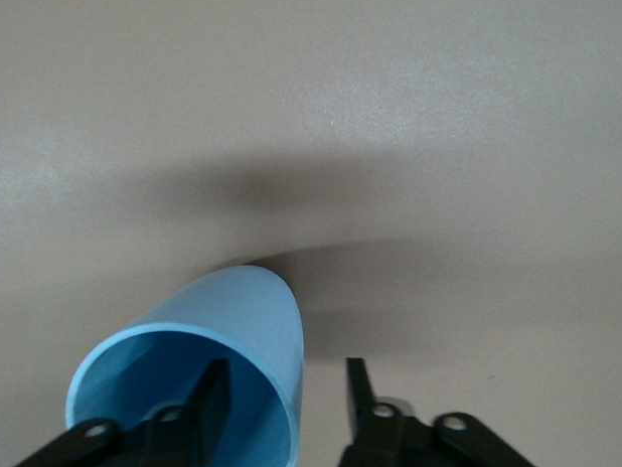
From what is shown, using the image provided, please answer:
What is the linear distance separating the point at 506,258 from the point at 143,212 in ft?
0.68

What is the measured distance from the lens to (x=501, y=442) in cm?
9.8

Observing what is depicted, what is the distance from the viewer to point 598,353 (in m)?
0.22

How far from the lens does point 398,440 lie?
10.1 centimetres

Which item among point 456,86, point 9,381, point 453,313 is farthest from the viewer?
point 9,381

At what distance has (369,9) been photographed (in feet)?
0.64

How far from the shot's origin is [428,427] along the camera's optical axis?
11.4 centimetres

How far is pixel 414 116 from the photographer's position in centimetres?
20.2

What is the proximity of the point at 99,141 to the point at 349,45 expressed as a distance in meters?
0.15

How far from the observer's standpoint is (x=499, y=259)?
21.4 centimetres

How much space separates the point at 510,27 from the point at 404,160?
81mm

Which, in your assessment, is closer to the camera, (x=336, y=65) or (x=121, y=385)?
(x=121, y=385)

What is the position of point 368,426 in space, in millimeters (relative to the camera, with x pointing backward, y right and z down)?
(-108, 16, 54)

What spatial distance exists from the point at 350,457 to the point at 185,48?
0.20 m

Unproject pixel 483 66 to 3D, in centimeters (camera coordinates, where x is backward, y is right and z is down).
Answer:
(-19.5, 8.7, -8.4)

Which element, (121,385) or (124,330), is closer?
(124,330)

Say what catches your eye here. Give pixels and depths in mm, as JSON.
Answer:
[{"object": "cup", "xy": [241, 310], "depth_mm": 141}]

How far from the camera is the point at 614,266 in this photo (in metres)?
0.21
